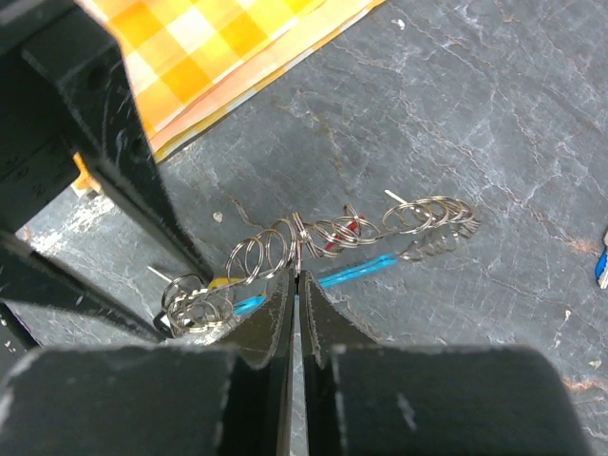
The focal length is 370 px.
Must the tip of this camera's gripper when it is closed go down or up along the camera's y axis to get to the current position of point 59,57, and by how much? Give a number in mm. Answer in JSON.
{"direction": "up", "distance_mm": 64}

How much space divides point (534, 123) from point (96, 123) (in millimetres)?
314

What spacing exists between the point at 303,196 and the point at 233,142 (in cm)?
6.4

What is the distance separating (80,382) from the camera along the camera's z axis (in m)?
0.032

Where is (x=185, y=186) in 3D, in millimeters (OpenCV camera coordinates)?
(-83, -30, 264)

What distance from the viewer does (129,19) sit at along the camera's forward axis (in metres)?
0.256

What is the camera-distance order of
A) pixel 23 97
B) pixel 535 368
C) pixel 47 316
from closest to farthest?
1. pixel 535 368
2. pixel 23 97
3. pixel 47 316

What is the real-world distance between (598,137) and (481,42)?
0.125 m

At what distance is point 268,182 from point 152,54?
120 mm

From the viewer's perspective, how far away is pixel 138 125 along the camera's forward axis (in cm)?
12.7

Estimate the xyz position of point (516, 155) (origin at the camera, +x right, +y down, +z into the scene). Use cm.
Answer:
(17.0, -5.9, 29.4)

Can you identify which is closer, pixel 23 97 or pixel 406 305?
pixel 23 97

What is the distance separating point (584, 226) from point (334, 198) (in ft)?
0.685

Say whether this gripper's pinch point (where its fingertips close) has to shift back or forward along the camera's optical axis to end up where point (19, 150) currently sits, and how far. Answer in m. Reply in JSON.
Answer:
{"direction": "back", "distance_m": 0.029}

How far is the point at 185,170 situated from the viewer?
0.866ft

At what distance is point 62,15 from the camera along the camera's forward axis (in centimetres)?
9.4

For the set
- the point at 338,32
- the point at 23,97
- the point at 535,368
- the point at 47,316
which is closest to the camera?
the point at 535,368

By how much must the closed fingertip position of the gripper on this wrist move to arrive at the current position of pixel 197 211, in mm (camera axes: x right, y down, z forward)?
(-73, -33, 116)

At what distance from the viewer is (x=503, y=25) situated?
0.964ft

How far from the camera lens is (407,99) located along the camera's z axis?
0.284 meters

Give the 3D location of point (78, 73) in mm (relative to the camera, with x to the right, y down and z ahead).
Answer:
(-58, -40, 95)

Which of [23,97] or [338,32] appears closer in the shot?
[23,97]

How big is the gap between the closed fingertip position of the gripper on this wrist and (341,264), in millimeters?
131

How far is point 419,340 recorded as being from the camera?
282 mm

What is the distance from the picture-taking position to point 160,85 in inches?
10.14

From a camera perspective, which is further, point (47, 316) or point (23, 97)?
point (47, 316)

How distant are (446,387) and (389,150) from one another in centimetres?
26.6
